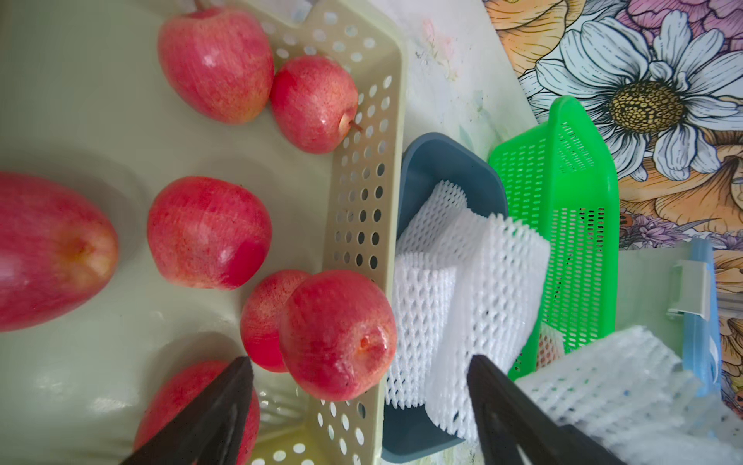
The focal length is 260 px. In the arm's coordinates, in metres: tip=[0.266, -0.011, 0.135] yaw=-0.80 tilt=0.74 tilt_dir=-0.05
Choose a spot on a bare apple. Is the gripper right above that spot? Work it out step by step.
Bare apple: at (338, 333)
Where the gripper would land: (335, 348)
Error right in the picture ≈ 0.002 m
Error up in the picture ≈ 0.005 m
Picture right, in the arm's axes = (cos(yaw), sin(yaw)) = (cos(-0.80), sin(-0.80)) = (0.697, -0.717)
Picture up, in the arm's axes = (-sin(yaw), cos(yaw)) = (0.717, 0.697)
Move = error right × picture right + error up × picture up = 0.002 × (0.697, -0.717) + 0.005 × (0.717, 0.697) = (0.005, 0.002) m
Target = tip + move = (0.266, -0.011) + (0.005, 0.002) = (0.271, -0.009) m
Length of the move = √(0.005² + 0.002²) = 0.005 m
Lined up (within 0.02 m)? 0.005 < 0.02, so yes
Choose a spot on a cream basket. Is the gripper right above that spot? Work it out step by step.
Cream basket: at (364, 202)
Where the gripper would land: (335, 348)
Error right in the picture ≈ 0.053 m
Error up in the picture ≈ 0.067 m
Picture right, in the arm's axes = (cos(yaw), sin(yaw)) = (cos(-0.80), sin(-0.80)) = (0.697, -0.717)
Picture up, in the arm's axes = (-sin(yaw), cos(yaw)) = (0.717, 0.697)
Move = error right × picture right + error up × picture up = 0.053 × (0.697, -0.717) + 0.067 × (0.717, 0.697) = (0.085, 0.009) m
Target = tip + move = (0.266, -0.011) + (0.085, 0.009) = (0.351, -0.002) m
Length of the move = √(0.085² + 0.009²) = 0.085 m
Lined up (within 0.02 m)? 0.085 ≥ 0.02, so no
